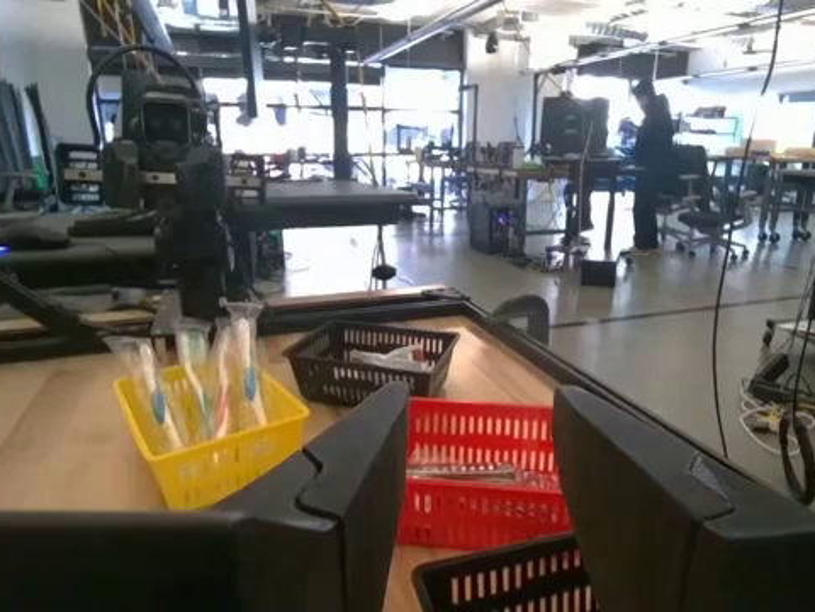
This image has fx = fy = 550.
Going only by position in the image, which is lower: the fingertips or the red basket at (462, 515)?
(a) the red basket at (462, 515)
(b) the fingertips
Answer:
(a)
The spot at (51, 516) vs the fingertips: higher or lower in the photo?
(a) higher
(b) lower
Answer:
(b)
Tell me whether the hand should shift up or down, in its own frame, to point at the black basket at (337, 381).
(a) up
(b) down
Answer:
(b)
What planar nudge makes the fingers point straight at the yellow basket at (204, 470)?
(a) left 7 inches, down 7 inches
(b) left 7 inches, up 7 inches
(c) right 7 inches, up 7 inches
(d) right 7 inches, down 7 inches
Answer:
(a)
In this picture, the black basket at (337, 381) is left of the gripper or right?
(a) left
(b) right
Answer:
(a)
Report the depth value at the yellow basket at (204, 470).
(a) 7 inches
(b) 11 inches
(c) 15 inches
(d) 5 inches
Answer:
(c)
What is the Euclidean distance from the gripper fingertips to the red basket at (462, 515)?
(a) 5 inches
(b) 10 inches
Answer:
(b)
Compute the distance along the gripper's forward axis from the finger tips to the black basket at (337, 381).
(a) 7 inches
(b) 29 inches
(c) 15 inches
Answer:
(c)
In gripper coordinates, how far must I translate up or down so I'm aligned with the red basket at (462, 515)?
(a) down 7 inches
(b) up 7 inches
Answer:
(a)
